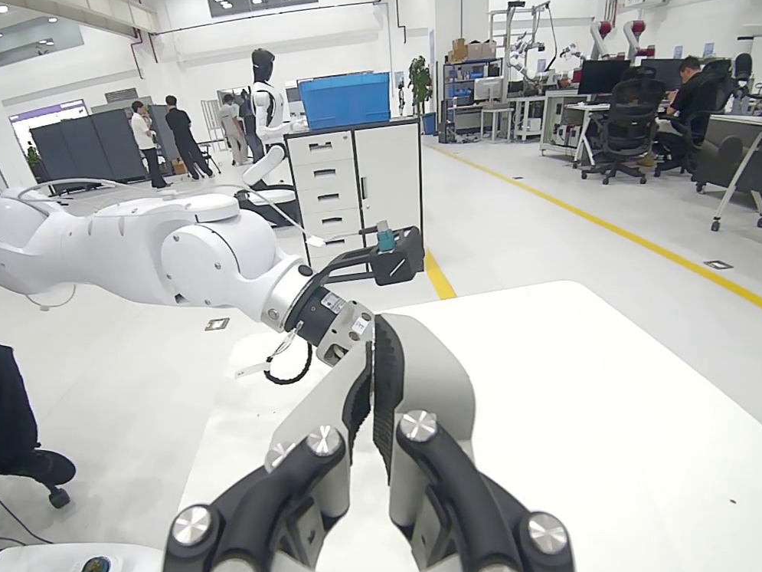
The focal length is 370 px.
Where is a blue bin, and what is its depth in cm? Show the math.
Location: (345, 100)
Edges: (304, 105), (389, 95)
Size in pixels = sqrt((389 - 304)**2 + (105 - 95)**2) = 86 px
Actual size ~ 48.9 cm
Depth = focal length * actual size / size in pixels = 370 * 48.9 / 86 = 210.4 cm
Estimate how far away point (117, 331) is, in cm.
234.0
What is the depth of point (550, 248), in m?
2.63
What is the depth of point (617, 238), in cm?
262.6
